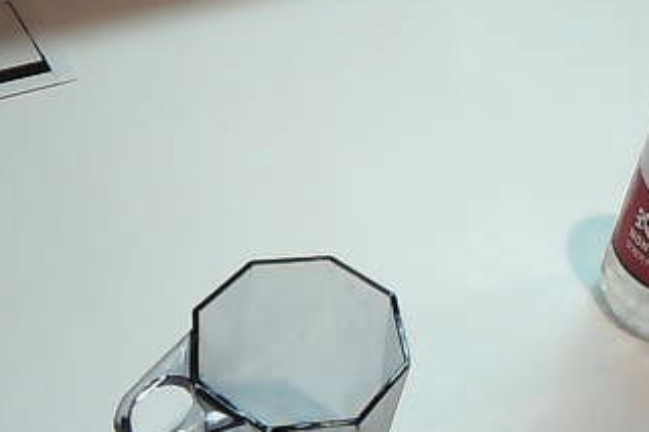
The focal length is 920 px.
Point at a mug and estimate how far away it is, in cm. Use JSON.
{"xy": [291, 366], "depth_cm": 39.4}
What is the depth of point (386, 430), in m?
0.342
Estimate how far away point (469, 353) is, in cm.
46.3
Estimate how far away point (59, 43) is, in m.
0.629
